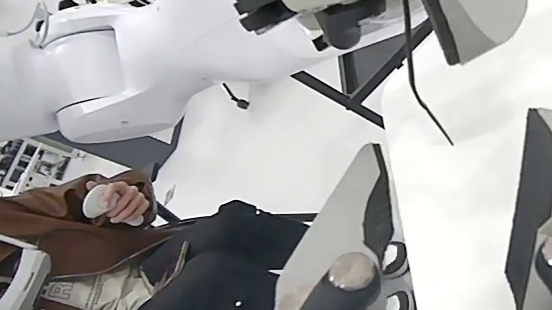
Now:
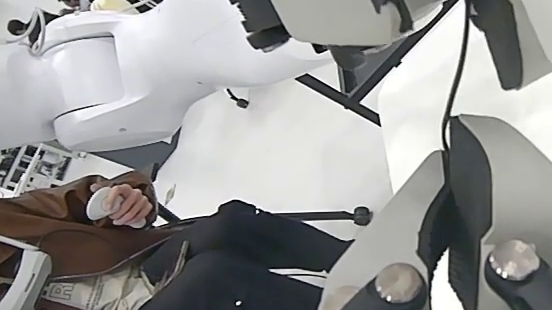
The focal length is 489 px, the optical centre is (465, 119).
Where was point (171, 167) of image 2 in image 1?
[171, 167]
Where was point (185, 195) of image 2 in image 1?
[185, 195]
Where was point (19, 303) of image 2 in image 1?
[18, 302]
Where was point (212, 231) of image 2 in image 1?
[212, 231]
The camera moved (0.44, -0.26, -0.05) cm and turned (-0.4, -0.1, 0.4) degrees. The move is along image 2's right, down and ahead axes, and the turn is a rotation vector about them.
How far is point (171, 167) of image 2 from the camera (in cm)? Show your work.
Same point in image 1: (171, 167)
Lens distortion: small
Corrected for the turn = (171, 167) rotated by (0.4, 0.1, -0.4) degrees = (173, 166)
Disparity in x = 173 - 171 = 2 px, too small to triangulate
Depth by eye ≈ 266.9 cm
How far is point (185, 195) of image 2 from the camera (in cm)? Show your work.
Same point in image 1: (185, 195)
Lens distortion: small
Corrected for the turn = (185, 195) rotated by (0.4, 0.1, -0.4) degrees = (187, 193)
Disparity in x = 187 - 185 = 2 px, too small to triangulate
Depth by eye ≈ 235.0 cm
